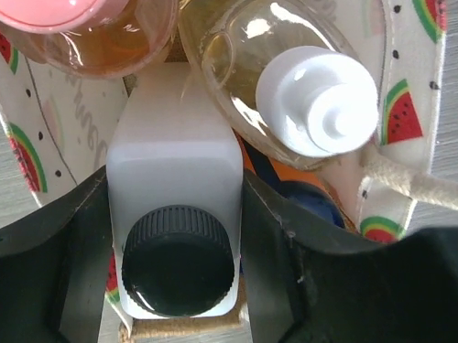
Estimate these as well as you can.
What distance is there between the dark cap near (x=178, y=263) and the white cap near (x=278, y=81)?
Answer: The distance of the dark cap near (x=178, y=263) from the white cap near (x=278, y=81) is about 2.4 inches.
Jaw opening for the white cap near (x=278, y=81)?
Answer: The real width of the white cap near (x=278, y=81) is roughly 1.3 inches.
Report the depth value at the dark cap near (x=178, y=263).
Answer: In this image, the depth of the dark cap near (x=178, y=263) is roughly 4.3 inches.
